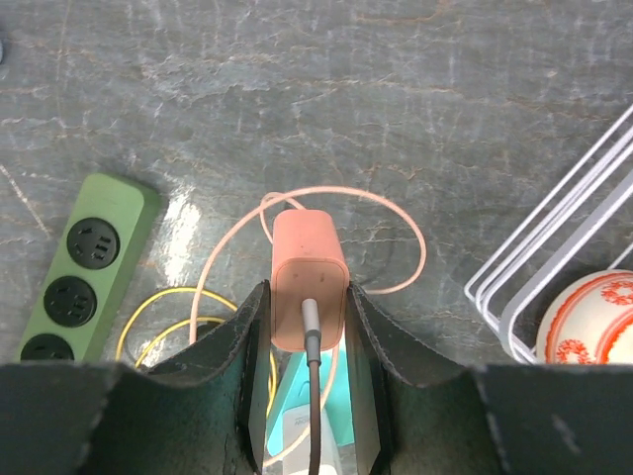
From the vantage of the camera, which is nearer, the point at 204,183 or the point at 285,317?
the point at 285,317

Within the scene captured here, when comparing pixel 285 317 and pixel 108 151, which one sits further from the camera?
pixel 108 151

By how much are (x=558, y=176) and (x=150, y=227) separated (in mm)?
323

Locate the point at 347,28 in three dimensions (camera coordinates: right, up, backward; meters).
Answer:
(0.025, 0.161, -0.295)

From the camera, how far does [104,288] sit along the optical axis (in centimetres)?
27.2

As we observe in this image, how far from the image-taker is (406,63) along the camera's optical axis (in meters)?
0.298

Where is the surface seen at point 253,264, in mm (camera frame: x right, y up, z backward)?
(-48, -21, -303)

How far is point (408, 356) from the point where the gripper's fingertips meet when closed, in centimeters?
7.2

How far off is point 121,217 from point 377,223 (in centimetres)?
18.7

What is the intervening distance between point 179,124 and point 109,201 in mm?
78

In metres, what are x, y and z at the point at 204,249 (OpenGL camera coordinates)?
(-0.086, -0.009, -0.301)

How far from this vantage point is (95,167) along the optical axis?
295 mm

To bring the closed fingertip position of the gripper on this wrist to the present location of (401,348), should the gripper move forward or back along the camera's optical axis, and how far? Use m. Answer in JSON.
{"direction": "back", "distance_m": 0.064}

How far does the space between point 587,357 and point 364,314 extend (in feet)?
0.745

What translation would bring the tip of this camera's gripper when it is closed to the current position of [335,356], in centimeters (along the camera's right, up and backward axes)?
(1.7, -6.2, -12.0)

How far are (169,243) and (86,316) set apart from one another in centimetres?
7.6

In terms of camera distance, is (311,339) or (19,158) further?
(19,158)

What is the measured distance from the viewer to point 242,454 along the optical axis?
0.073 m

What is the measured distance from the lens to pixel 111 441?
32 mm

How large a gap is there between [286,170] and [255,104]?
0.182ft

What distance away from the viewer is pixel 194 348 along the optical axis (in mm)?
87

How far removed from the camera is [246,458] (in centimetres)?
7.7

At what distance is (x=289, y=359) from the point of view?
1.006 feet

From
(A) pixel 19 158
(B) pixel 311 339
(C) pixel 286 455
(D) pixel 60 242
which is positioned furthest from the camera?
(A) pixel 19 158

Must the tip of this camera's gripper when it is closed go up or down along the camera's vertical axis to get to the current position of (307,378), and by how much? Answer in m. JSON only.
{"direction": "down", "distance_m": 0.076}

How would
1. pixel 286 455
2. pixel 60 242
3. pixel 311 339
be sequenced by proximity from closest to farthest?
1. pixel 311 339
2. pixel 286 455
3. pixel 60 242

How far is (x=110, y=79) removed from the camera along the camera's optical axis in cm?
29.1
